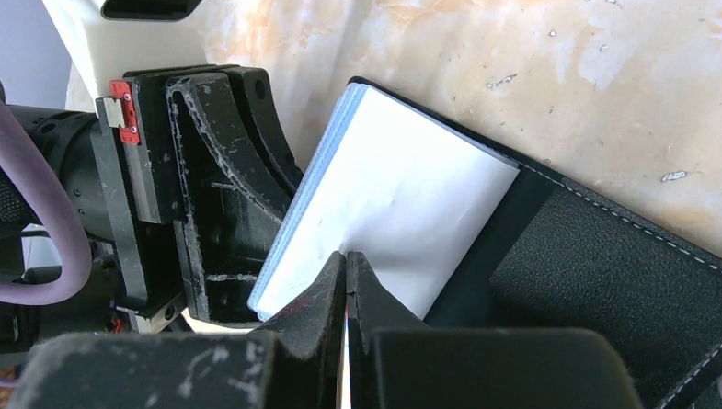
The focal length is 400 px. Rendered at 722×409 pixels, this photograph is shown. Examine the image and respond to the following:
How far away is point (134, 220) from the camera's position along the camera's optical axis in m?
0.140

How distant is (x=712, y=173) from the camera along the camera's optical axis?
10.8 centimetres

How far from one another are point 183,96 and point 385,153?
68mm

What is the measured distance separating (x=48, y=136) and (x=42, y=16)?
435 millimetres

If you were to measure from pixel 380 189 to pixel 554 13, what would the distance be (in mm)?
84

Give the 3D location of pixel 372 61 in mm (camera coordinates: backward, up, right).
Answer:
(-183, 66, 5)

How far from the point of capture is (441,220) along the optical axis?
0.455ft

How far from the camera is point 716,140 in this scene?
10.8 cm

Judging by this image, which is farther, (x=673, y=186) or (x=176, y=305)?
(x=176, y=305)

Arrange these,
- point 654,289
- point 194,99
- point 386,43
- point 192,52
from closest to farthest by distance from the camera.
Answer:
point 654,289
point 194,99
point 192,52
point 386,43

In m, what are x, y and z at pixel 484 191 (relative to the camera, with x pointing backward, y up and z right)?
(-0.135, 0.004, 0.042)

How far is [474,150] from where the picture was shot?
0.432ft

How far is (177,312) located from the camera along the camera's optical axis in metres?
0.159

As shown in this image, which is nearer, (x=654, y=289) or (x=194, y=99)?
(x=654, y=289)

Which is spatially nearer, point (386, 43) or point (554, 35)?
point (554, 35)

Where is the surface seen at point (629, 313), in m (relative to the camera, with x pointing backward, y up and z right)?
(-0.110, -0.030, 0.075)

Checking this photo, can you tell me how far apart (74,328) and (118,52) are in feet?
0.944

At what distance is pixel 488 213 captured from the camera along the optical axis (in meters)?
0.139

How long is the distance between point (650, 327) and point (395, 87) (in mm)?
126

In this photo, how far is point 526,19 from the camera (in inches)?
5.49

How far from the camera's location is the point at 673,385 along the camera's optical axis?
0.337 feet

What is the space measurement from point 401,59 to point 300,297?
11.9cm

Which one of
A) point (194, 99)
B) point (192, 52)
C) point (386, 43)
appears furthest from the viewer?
point (386, 43)
